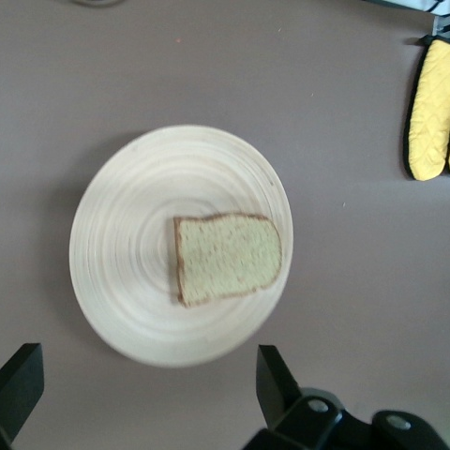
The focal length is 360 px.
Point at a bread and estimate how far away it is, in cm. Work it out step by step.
Location: (229, 253)
Opposite edges: (177, 262), (280, 255)
Apparent size = sqrt((280 - 177)^2 + (262 - 255)^2) = 103 px
True size: about 14.2 cm
Distance = focal length * true size / apparent size = 360 * 14.2 / 103 = 49.6 cm
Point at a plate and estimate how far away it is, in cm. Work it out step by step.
Location: (198, 171)
Opposite edges: (180, 126), (180, 366)
Apparent size = 366 - 126 = 240 px
True size: about 30.7 cm
Distance = focal length * true size / apparent size = 360 * 30.7 / 240 = 46.0 cm
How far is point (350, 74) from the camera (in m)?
0.561
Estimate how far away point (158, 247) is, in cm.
47.4
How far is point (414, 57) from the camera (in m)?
0.605
